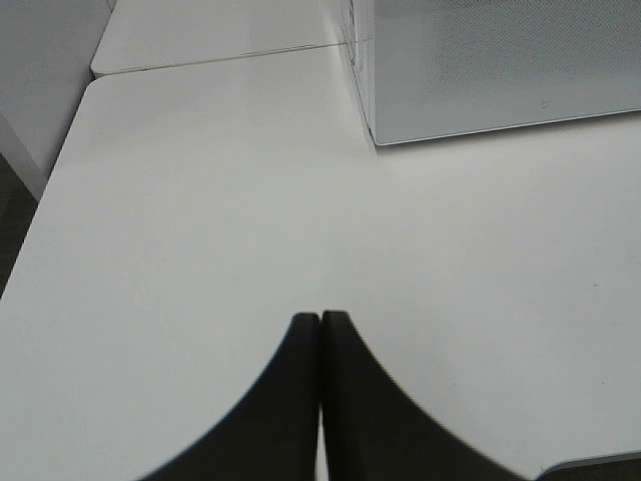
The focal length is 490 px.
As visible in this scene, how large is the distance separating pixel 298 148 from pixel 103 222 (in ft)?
0.73

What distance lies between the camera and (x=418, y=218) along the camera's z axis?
0.47 meters

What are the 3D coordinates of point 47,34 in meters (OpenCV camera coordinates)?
(-0.363, -0.247, 0.668)

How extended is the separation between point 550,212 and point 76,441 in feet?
1.44

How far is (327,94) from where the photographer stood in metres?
0.63

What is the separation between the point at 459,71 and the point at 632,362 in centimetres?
28.5

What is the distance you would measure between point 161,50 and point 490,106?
502 millimetres

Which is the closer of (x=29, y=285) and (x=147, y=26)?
(x=29, y=285)

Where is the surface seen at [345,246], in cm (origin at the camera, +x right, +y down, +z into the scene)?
(2.5, 2.5, 46.3)

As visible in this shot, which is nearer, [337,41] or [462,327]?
[462,327]

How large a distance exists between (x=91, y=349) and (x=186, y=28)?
561mm

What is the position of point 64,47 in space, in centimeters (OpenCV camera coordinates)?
(-35.8, -24.1, 70.4)

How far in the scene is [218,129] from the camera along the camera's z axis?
60.5 cm

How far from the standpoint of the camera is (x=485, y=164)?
1.692 ft

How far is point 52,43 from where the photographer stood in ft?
2.22

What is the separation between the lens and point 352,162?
1.771 ft

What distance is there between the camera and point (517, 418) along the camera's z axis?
344mm

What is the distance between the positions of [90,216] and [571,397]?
470 millimetres

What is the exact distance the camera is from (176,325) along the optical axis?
0.42 meters

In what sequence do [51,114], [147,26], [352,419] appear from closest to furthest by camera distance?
[352,419]
[51,114]
[147,26]

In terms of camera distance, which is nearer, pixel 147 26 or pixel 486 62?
pixel 486 62

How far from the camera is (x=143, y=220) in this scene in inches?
20.17

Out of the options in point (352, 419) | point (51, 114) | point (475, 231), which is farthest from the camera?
point (51, 114)
